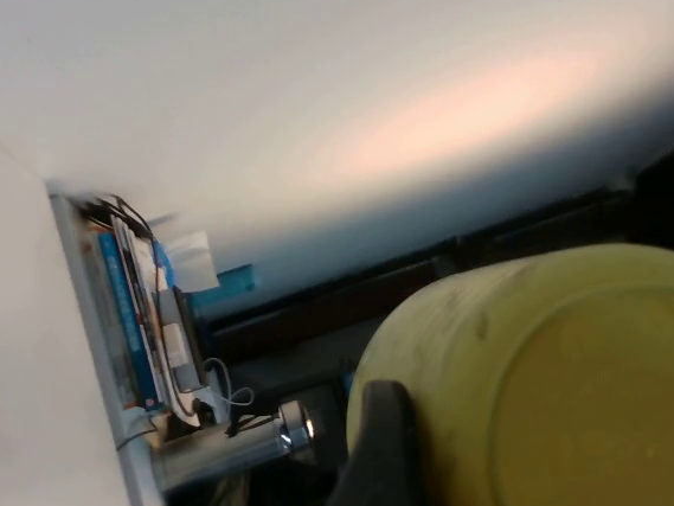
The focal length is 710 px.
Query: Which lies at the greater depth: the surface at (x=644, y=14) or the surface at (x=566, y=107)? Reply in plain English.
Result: The surface at (x=566, y=107).
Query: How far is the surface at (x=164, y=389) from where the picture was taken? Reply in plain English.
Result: 93.7cm from the camera.
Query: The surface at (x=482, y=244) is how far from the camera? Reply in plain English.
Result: That's 217.5cm.
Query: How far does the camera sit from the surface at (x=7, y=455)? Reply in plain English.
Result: I'd estimate 58.8cm.
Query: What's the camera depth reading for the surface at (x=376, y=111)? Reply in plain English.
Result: The depth is 100.5cm.
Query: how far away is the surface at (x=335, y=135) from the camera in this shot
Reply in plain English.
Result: Its depth is about 104.0cm.
